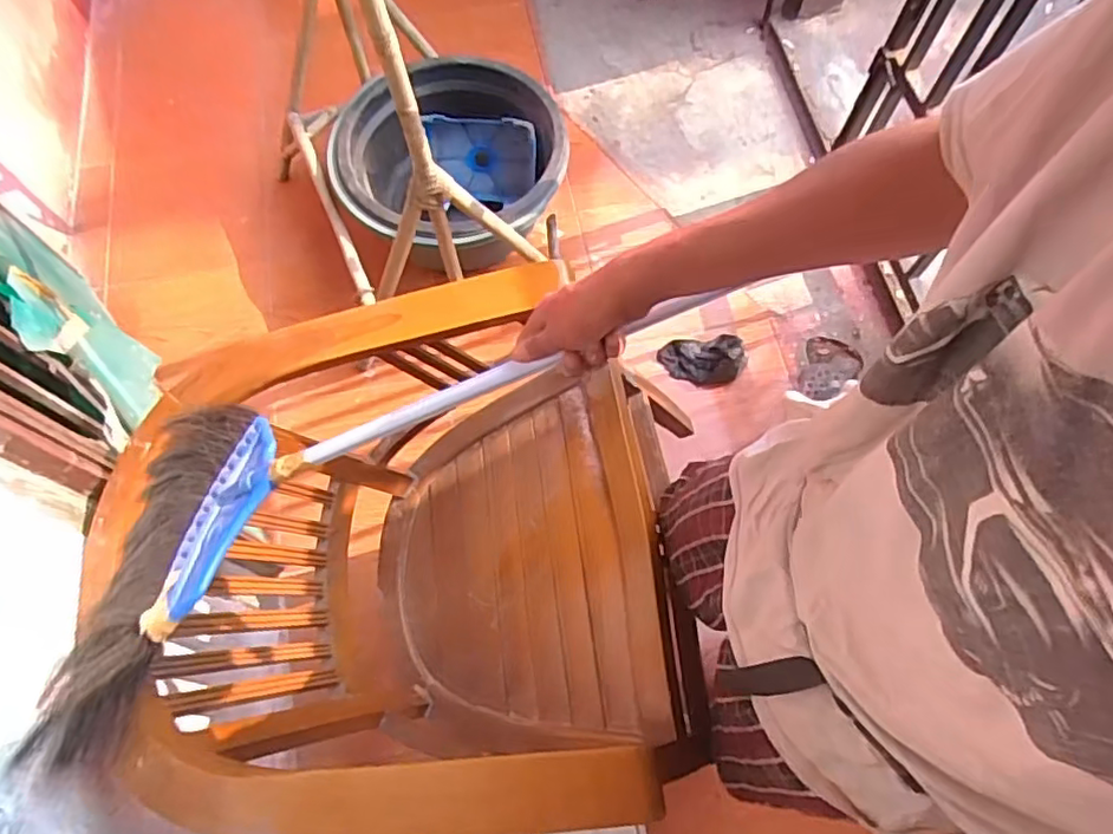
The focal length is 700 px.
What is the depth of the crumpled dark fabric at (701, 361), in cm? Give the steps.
Opposite edges: (656, 360), (745, 351)
True size ≈ 21.2 cm
Size in pixels = √((745 - 656)² + (360 - 351)²) = 89 px
Distance from the camera = focal length · true size / size in pixels = 700 · 21.2 / 89 = 166.7 cm
